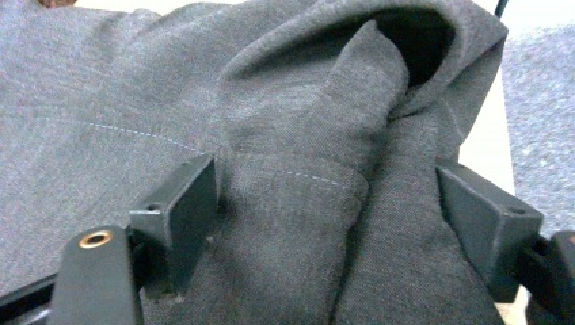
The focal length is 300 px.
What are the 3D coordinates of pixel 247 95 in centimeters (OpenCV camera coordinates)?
(-1.4, -2.4, 10.4)

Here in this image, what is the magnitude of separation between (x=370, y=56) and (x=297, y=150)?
0.106 ft

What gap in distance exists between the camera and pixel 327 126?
0.261 ft

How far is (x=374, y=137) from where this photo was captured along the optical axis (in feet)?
0.255

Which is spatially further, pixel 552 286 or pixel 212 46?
pixel 212 46

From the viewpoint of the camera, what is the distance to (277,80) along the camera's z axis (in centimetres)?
9.2

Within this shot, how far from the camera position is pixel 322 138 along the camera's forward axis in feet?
0.269

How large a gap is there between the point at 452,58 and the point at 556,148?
2.987 feet

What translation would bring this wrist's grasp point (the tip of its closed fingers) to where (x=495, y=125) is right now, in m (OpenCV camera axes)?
(0.079, -0.024, 0.011)

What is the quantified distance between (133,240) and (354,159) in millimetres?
56

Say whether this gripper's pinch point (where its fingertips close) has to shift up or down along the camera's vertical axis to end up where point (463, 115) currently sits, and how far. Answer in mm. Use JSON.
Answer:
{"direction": "up", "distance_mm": 23}

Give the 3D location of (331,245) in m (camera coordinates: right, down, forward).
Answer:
(0.012, 0.021, 0.076)

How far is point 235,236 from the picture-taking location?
3.12 inches

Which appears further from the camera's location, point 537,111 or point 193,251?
point 537,111

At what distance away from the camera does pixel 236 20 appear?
0.122 metres

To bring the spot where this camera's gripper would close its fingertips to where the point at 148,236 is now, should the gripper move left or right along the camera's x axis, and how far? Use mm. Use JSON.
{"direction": "left", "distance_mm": 37}

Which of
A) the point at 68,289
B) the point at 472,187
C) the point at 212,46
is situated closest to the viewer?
the point at 68,289

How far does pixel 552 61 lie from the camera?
2.860ft

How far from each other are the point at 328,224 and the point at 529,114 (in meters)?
0.974

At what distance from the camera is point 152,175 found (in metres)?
0.105

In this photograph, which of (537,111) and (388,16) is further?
(537,111)

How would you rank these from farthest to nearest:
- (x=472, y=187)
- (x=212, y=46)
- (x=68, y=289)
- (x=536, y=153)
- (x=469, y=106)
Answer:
(x=536, y=153) > (x=212, y=46) > (x=469, y=106) > (x=472, y=187) > (x=68, y=289)

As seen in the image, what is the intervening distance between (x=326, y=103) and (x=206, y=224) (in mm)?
44

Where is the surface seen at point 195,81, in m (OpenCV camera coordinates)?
(-0.037, -0.034, 0.122)

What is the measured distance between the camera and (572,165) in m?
0.702

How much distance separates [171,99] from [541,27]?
1.273 metres

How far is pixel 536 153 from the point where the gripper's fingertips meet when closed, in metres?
0.873
